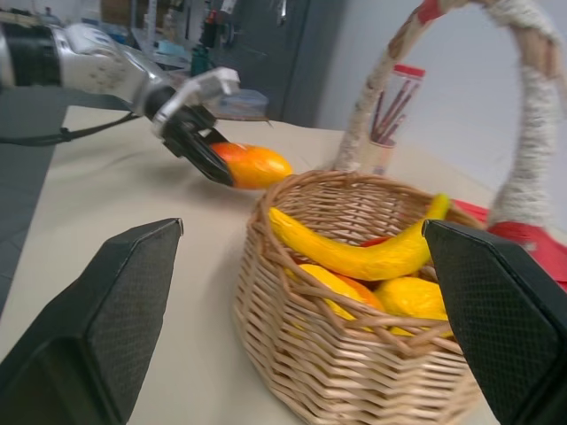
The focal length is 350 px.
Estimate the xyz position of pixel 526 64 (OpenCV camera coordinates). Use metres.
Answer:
(0.109, -0.065, 0.153)

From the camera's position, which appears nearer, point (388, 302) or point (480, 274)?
point (480, 274)

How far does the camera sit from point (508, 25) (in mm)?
172

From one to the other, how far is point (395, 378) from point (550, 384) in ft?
0.44

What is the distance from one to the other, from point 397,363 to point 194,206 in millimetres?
290

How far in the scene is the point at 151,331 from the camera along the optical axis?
77mm

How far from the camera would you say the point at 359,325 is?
16.9 centimetres

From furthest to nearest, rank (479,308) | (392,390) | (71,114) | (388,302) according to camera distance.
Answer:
(71,114), (388,302), (392,390), (479,308)

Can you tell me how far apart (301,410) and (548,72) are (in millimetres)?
215

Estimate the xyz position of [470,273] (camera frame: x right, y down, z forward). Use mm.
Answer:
(42, 14, 77)

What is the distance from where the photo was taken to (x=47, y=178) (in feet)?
1.29

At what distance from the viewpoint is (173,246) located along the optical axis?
0.10 meters

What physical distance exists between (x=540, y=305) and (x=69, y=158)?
1.641ft

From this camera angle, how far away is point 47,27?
0.32 metres

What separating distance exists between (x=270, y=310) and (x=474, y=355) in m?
0.14

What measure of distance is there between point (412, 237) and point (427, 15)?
16.3 centimetres

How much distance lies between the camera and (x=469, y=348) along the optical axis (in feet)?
0.25

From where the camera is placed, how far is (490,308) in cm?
7.0

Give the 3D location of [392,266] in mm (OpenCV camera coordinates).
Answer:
(89, 44, 276)

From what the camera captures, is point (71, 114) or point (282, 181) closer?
point (282, 181)

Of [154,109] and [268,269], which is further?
[154,109]

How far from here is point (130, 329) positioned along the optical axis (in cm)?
6.7

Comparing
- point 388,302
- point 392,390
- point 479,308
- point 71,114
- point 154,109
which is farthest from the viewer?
point 71,114
